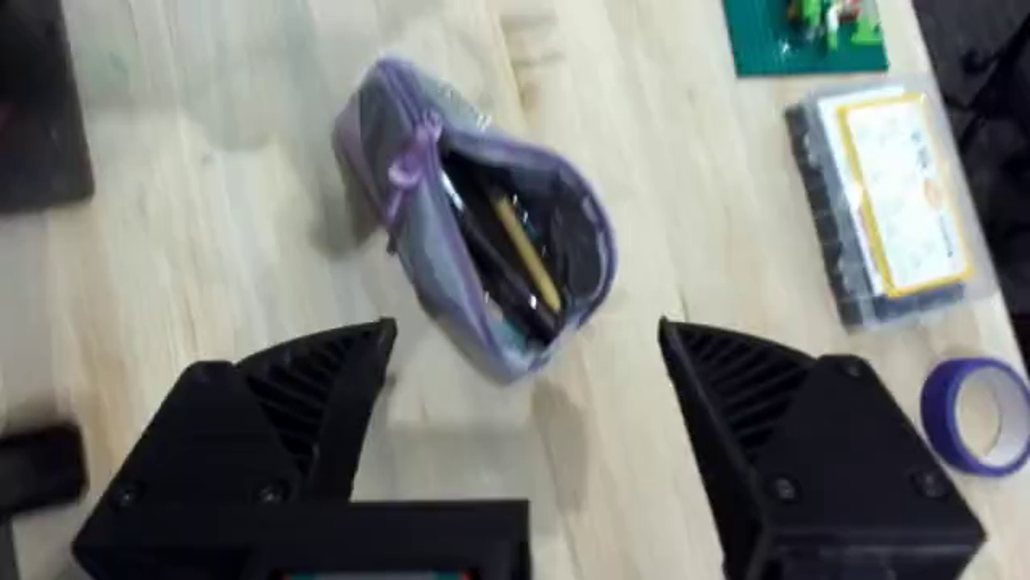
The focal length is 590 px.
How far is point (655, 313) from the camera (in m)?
0.452
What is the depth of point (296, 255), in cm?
39.6
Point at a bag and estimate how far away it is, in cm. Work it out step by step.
Position in the image: (470, 190)
Edges: (354, 95), (582, 323)
Apparent size = √((582 − 354)² + (323 − 95)²) = 322 px
Physical size ≈ 21.0 cm
Depth = focal length × physical size ÷ apparent size = 590 × 21.0 ÷ 322 = 38.5 cm
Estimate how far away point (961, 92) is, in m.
1.693
